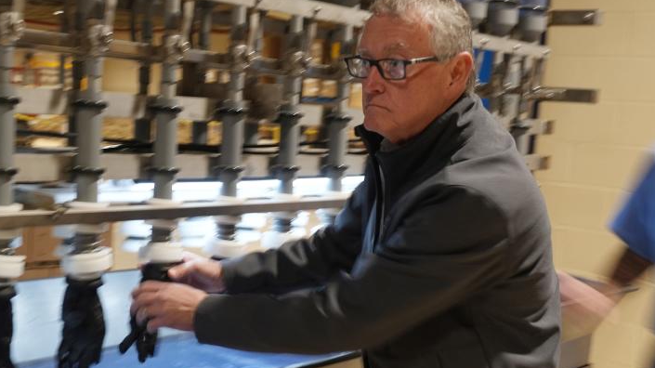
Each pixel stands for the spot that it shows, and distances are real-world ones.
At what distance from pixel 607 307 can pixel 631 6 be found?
1660 mm

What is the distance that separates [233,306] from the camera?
118 centimetres

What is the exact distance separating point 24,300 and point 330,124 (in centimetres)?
71

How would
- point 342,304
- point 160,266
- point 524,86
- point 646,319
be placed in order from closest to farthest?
point 342,304 < point 160,266 < point 524,86 < point 646,319

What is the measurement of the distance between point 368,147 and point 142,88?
771 mm

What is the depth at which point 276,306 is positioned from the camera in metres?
1.18

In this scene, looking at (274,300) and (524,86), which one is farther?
(524,86)

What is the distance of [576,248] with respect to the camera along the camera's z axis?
3232 mm

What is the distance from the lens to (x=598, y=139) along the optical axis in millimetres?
3175

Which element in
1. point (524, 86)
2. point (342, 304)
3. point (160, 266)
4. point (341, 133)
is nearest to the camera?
point (342, 304)

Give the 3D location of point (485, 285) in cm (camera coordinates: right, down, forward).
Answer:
(22, 14, 120)

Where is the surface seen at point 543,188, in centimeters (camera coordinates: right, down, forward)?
(82, 2, 328)

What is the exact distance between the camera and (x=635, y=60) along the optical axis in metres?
3.09

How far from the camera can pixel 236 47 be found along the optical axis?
145 centimetres

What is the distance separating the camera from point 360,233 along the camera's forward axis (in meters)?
1.51

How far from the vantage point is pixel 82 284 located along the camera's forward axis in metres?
1.29

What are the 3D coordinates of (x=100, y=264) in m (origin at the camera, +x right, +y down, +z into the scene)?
(-0.35, 0.12, 1.28)

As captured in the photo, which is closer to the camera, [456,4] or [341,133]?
[456,4]

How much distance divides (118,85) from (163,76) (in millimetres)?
5547

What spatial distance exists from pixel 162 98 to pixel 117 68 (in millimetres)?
5351

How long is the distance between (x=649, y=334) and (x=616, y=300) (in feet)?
4.59

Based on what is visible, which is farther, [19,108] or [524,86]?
[524,86]

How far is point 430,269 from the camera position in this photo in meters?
1.13
